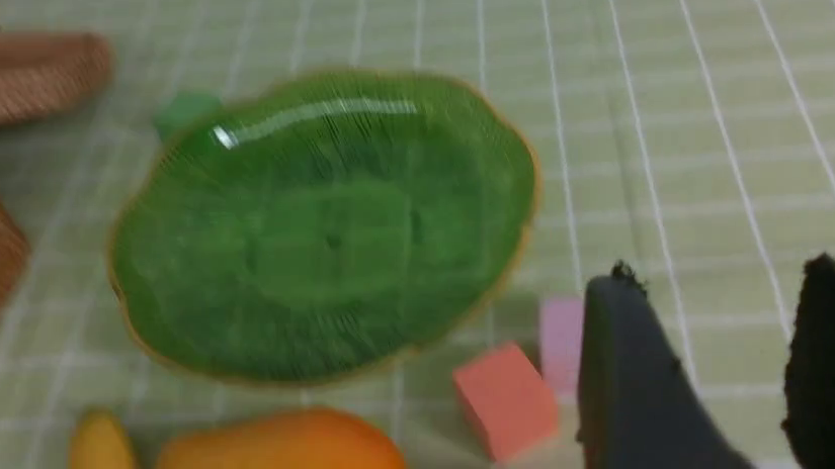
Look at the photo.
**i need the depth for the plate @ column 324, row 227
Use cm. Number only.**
57.6

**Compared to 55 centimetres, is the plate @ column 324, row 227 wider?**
No.

